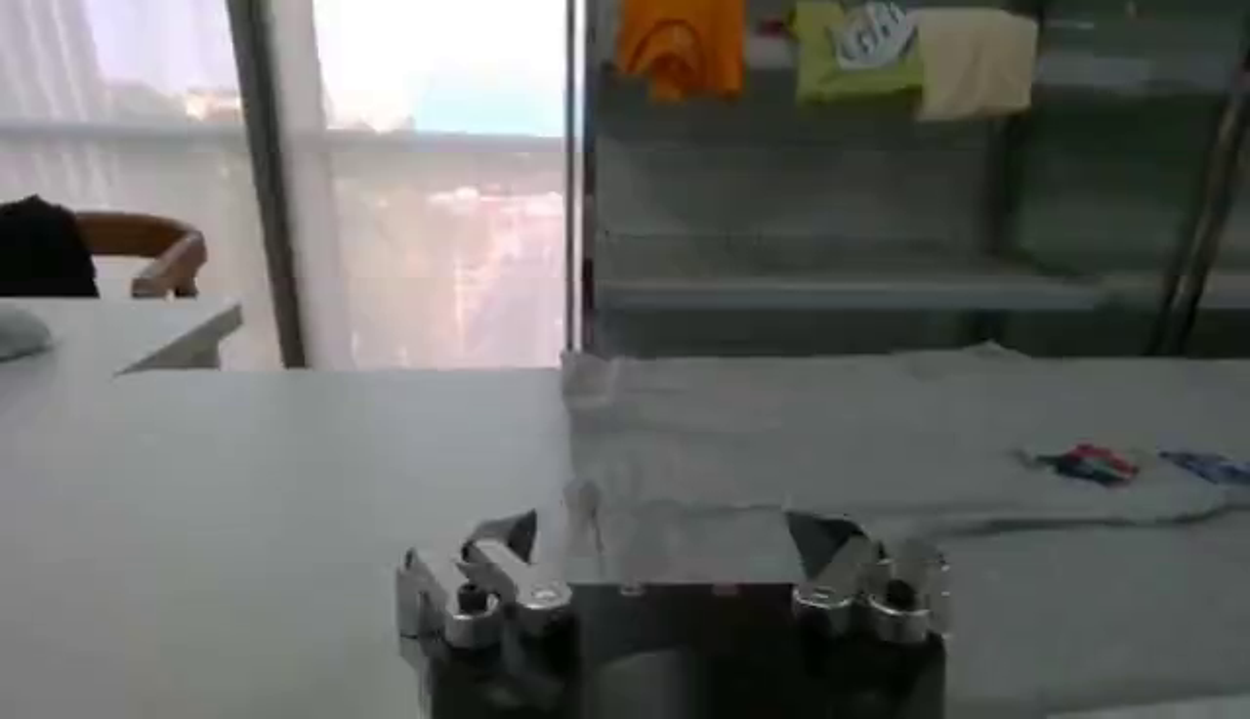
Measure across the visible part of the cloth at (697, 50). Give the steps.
Physical size ≈ 17.9 cm
Edges: (618, 50), (743, 50)
Apparent size = 743 − 618 = 125 px
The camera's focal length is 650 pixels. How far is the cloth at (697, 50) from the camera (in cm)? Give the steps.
Distance from the camera = focal length × physical size ÷ apparent size = 650 × 17.9 ÷ 125 = 93.1 cm
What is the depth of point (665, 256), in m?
1.215
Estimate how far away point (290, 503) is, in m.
0.306
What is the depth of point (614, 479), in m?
0.337
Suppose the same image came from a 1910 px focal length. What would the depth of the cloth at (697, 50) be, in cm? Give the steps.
Distance from the camera = focal length × physical size ÷ apparent size = 1910 × 17.9 ÷ 125 = 273.5 cm
